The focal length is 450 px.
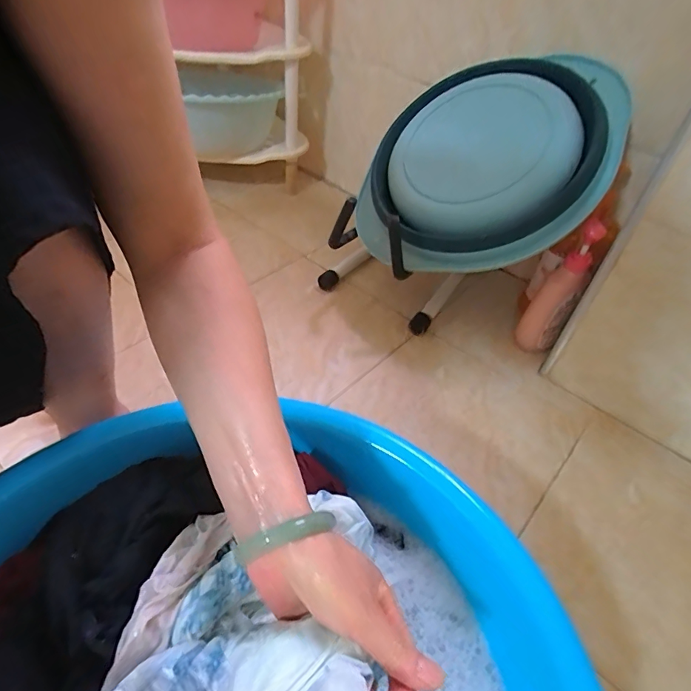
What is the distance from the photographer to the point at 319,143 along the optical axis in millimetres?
1096

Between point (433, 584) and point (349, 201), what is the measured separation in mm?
510

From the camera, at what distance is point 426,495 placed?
1.308 ft

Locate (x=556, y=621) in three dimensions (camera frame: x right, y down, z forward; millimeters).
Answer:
(148, 194, 315)

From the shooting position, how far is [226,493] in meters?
0.294

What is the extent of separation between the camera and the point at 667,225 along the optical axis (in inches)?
21.34

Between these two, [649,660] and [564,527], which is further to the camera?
[564,527]

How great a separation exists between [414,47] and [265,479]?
857mm

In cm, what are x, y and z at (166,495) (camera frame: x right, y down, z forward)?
(-12.6, 10.5, 31.5)

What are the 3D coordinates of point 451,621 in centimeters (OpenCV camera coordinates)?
(8.8, 23.0, 37.4)

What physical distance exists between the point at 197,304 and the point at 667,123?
2.230 ft

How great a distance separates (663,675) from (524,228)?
53.0cm

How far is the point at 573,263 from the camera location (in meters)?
0.674

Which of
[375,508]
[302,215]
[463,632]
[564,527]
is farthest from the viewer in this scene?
[302,215]

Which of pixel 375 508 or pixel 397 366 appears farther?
pixel 397 366

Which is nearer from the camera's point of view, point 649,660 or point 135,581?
point 135,581

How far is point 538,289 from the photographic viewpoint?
775mm

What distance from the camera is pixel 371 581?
28.4cm

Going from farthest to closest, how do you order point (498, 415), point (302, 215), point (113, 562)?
point (302, 215)
point (498, 415)
point (113, 562)

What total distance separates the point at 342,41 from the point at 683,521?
1023 mm

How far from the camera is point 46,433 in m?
0.585

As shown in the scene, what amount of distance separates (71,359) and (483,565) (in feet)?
1.200

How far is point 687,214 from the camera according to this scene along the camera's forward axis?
52.4cm
